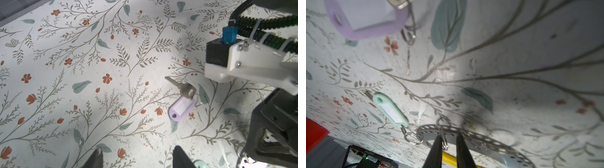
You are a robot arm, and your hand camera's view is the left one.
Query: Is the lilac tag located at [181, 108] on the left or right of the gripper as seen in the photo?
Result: right
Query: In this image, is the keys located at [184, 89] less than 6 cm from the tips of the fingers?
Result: no
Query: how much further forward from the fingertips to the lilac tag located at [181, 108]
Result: about 4 in
